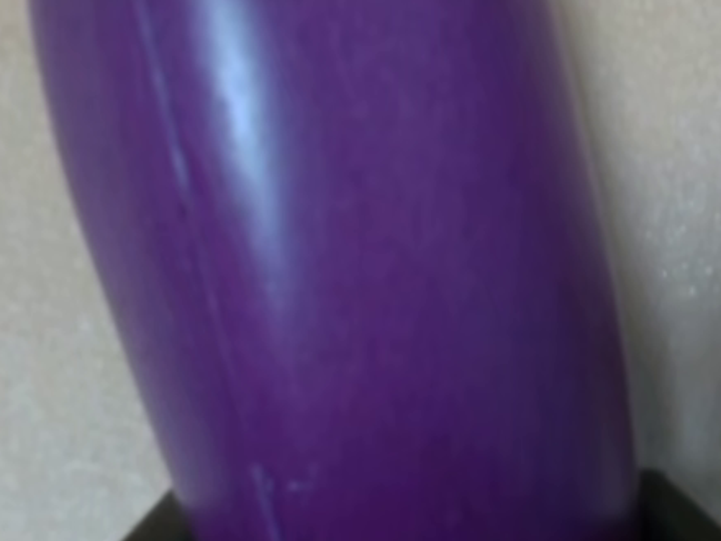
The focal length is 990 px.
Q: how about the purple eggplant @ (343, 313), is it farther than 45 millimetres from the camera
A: yes
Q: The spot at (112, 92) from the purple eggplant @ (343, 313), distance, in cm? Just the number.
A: 2.6
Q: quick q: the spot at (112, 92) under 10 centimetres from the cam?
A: yes
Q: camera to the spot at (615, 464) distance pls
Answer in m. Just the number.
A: 0.092
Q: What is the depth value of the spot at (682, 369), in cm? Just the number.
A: 12.2
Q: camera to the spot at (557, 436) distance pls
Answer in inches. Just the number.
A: 3.3
